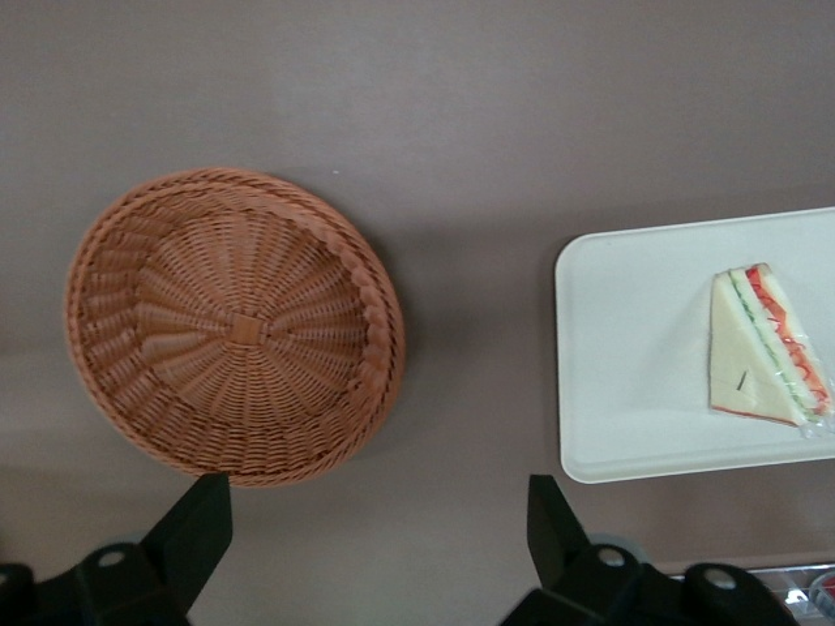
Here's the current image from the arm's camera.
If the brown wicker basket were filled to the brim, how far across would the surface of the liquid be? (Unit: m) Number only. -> 0.274
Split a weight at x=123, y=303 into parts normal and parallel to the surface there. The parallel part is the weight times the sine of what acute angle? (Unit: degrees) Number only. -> 55
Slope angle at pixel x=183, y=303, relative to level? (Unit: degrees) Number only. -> 2
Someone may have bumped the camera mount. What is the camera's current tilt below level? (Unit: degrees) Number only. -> 73
